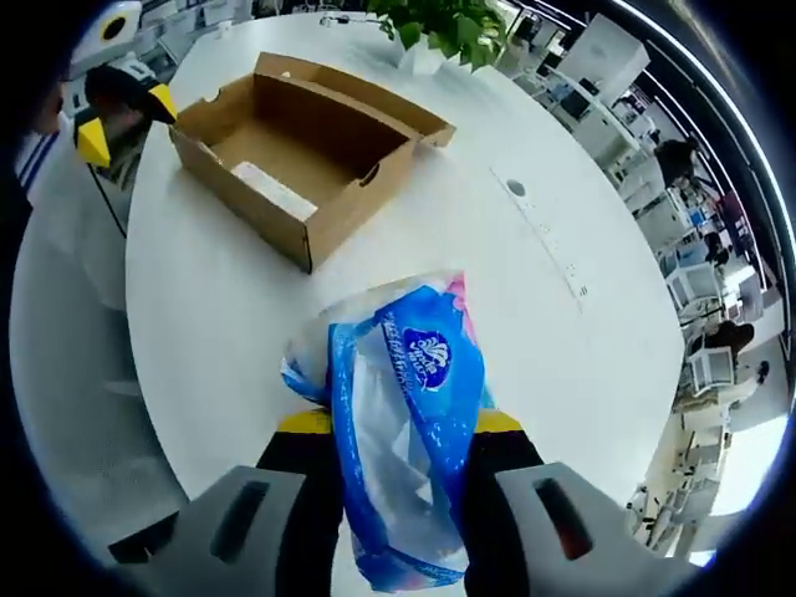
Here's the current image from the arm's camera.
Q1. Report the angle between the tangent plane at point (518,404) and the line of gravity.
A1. 90 degrees

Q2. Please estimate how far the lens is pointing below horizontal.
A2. 66 degrees

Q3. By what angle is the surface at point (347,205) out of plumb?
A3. 1 degree

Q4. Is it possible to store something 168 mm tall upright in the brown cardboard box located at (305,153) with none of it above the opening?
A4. no

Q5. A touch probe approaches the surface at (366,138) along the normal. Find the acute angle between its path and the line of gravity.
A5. 85 degrees

